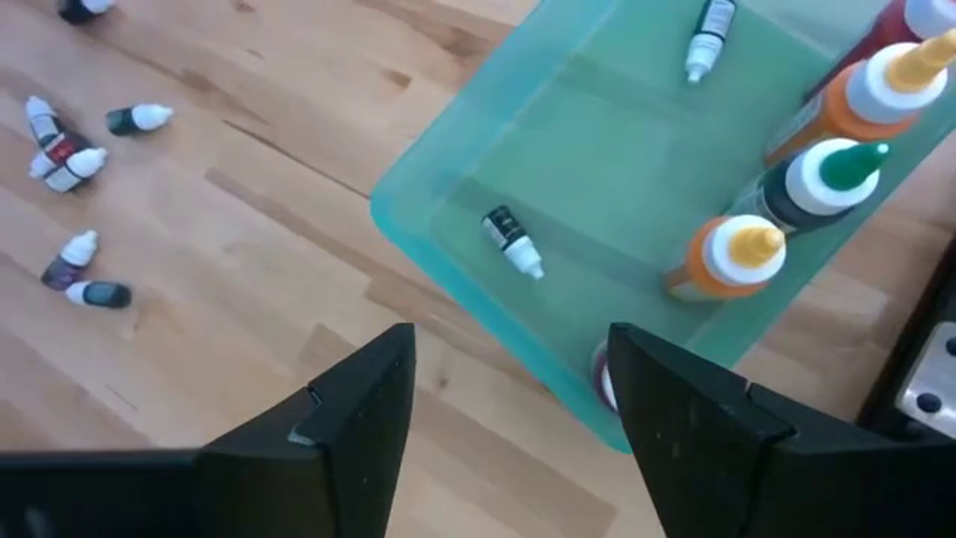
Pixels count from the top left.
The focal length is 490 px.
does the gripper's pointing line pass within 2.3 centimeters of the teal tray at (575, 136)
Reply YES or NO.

NO

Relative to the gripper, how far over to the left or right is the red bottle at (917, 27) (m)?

right 0.17 meters

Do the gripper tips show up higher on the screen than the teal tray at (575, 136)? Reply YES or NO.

NO

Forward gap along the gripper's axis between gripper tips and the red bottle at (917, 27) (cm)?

12 centimeters

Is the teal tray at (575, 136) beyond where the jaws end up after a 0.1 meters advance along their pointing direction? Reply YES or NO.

YES

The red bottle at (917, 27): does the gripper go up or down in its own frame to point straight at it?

up

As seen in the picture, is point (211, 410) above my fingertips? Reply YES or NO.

NO

